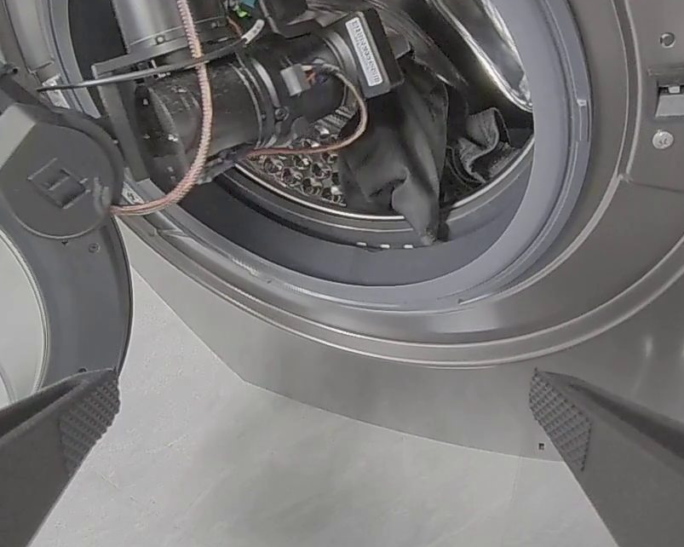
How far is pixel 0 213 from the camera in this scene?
0.279 metres

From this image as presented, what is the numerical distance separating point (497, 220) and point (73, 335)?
1.188 feet

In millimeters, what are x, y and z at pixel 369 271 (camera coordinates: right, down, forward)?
(21, -1, 340)

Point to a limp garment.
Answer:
(416, 155)

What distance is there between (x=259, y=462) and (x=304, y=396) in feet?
0.390

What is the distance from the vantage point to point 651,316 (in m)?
0.229

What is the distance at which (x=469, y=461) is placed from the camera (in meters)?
0.529

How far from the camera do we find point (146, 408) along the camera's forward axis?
746 mm

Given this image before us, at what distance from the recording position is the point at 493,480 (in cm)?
50.6

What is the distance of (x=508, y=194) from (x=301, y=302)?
0.188 metres

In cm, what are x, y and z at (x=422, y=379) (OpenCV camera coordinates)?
(7.2, 9.7, 40.6)

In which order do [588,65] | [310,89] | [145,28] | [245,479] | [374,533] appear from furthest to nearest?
[245,479], [374,533], [310,89], [145,28], [588,65]

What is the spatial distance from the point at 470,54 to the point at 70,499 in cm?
90.1

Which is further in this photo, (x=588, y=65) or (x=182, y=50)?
(x=182, y=50)

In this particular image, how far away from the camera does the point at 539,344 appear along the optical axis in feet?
0.960

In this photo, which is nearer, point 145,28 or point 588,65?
point 588,65

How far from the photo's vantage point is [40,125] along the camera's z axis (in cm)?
15.6

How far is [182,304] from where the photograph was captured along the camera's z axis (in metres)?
0.508
